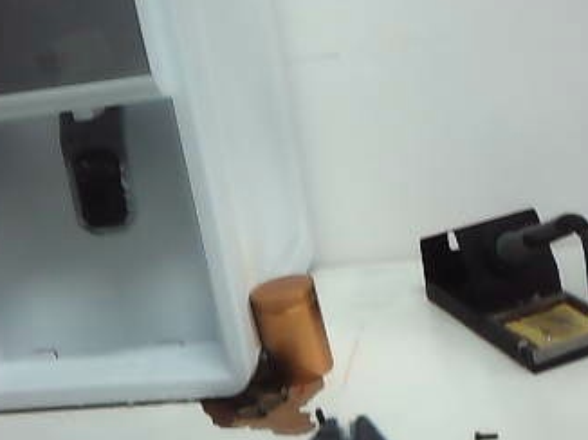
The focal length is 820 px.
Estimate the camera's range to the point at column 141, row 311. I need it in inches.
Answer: About 24.1 in.
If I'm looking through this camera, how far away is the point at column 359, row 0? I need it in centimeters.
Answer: About 70.3 cm.
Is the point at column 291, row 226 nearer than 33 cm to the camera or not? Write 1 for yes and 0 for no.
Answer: 0
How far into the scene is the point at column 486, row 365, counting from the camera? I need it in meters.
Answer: About 0.553 m.
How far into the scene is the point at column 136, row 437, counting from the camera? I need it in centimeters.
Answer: About 54.6 cm.
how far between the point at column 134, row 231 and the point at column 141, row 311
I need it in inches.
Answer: About 2.5 in.
